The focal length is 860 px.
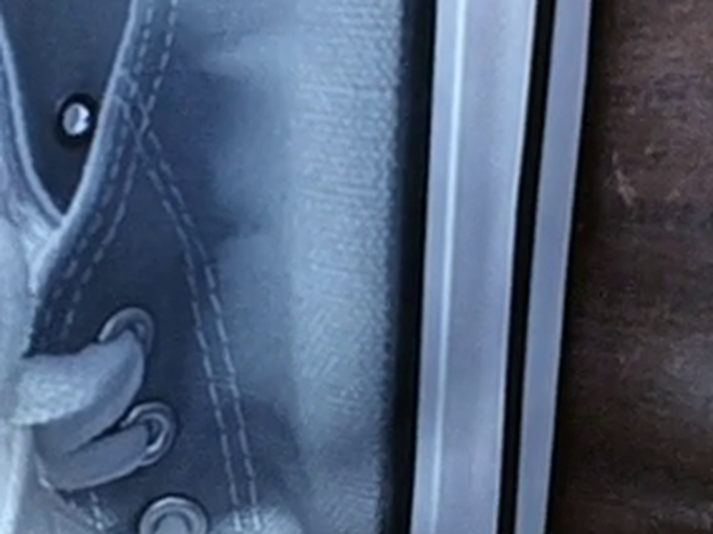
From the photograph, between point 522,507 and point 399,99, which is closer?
point 399,99

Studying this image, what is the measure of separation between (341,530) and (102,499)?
2.9 centimetres

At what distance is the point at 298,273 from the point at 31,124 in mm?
36

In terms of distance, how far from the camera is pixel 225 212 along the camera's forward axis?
99 millimetres

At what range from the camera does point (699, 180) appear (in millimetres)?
88

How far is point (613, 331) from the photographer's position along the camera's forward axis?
101 millimetres

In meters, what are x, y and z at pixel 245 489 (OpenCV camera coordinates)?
(-0.014, 0.028, 0.106)

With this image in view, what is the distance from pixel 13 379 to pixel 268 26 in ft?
0.153

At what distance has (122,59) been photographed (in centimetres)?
9.7

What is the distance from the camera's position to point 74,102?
97 mm

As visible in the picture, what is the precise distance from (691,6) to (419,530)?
0.067m

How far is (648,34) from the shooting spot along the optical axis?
0.090m

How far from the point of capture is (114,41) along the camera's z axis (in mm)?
99

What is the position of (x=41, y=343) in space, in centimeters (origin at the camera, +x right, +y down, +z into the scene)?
(-3.5, 0.9, 9.0)

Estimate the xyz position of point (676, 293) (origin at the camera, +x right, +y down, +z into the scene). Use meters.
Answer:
(0.036, 0.003, 0.093)

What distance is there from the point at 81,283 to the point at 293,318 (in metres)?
0.024

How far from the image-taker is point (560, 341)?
4.25 inches

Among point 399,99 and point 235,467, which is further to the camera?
point 235,467

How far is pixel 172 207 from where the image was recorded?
100mm

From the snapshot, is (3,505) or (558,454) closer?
(3,505)
